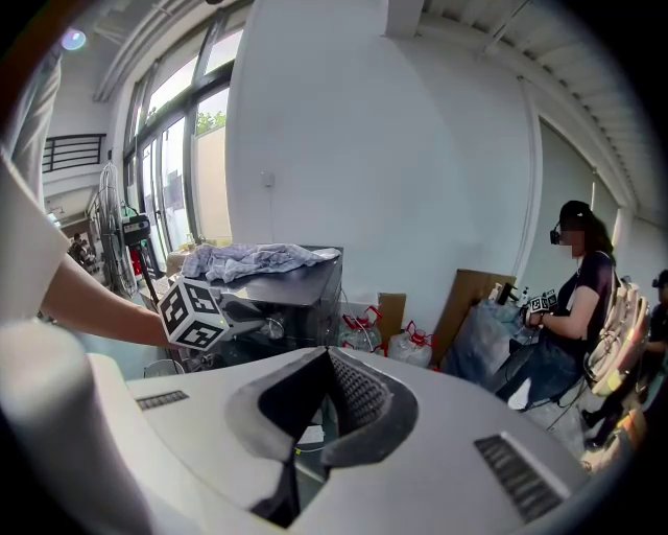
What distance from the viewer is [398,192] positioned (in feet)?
2.719

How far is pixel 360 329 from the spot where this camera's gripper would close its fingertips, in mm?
776

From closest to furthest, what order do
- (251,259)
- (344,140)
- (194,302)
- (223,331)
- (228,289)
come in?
(194,302) → (223,331) → (228,289) → (251,259) → (344,140)

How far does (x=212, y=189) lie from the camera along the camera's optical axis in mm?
1277

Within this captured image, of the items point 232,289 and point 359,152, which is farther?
point 359,152

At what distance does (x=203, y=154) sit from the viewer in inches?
44.59

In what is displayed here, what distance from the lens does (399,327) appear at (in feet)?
3.733

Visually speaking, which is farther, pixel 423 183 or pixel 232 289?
pixel 423 183

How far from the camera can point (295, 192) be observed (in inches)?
36.31

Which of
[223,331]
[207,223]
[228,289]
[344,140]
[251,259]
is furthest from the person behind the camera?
[207,223]

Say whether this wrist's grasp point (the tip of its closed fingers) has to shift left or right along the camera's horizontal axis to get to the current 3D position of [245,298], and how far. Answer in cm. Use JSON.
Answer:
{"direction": "left", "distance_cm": 20.1}

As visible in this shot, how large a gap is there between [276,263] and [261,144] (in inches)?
35.59

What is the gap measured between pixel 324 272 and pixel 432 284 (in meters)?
0.904

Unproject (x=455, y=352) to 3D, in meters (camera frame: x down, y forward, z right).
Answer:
(0.685, 1.026, 1.019)

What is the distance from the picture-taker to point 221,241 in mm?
1510

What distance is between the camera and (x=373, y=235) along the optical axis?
95.4cm

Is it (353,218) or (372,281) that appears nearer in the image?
(353,218)

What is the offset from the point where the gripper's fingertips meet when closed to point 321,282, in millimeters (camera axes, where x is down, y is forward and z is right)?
(-18, 328, -23)

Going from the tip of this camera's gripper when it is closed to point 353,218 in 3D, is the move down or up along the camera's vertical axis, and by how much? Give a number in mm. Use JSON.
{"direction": "up", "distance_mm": 365}

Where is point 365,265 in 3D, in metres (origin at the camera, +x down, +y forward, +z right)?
(-0.027, 1.038, 0.221)

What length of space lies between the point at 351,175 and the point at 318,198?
9.31 inches

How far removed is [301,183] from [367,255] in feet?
2.041

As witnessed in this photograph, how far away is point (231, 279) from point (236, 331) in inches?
8.91

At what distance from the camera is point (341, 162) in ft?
2.662

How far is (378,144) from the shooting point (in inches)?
29.03

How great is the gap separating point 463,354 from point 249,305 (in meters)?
1.443

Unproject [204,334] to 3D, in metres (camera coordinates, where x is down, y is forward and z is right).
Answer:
(0.093, 0.180, -0.184)
